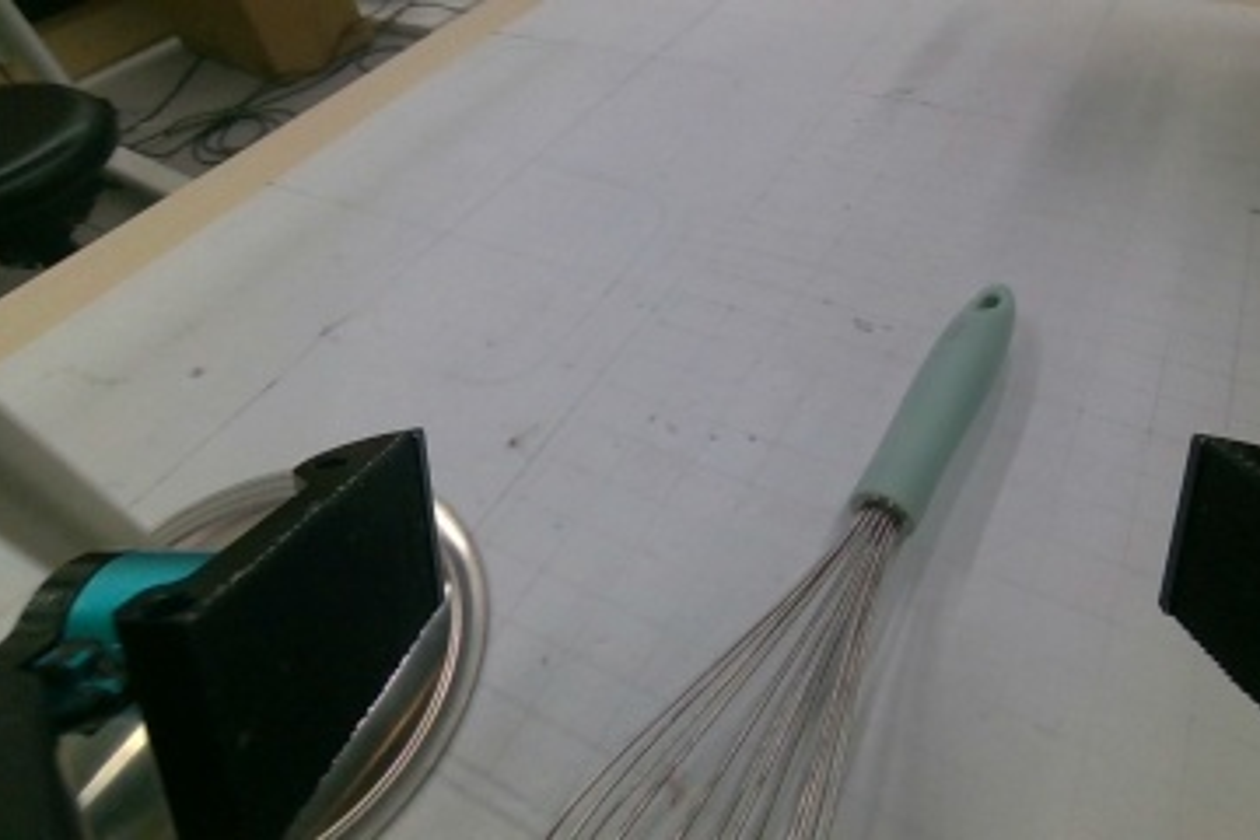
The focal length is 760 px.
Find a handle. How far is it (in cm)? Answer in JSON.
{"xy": [939, 407], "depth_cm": 25.4}
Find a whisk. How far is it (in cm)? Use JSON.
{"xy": [733, 764], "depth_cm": 20.6}
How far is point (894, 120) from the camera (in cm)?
41.6
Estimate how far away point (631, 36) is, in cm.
50.8
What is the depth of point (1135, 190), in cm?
36.2
